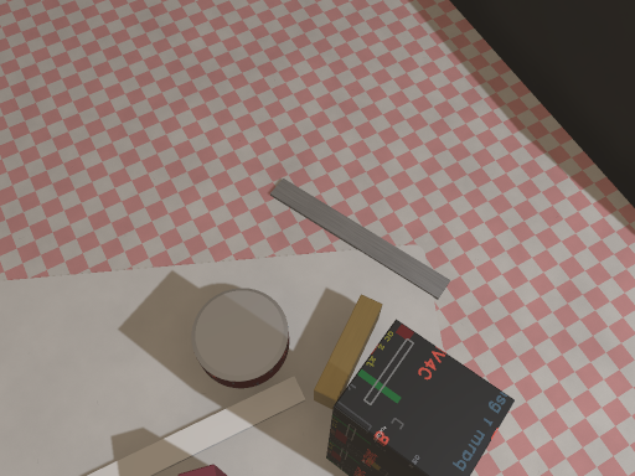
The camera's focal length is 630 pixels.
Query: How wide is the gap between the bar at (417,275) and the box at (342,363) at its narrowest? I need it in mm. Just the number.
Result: 49
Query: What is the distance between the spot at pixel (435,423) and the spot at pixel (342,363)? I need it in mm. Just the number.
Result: 199
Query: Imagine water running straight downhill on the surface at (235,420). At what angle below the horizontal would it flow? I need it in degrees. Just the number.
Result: 0
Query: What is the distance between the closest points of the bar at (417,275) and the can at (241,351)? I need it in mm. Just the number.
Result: 98
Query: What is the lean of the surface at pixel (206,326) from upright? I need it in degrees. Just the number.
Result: 90
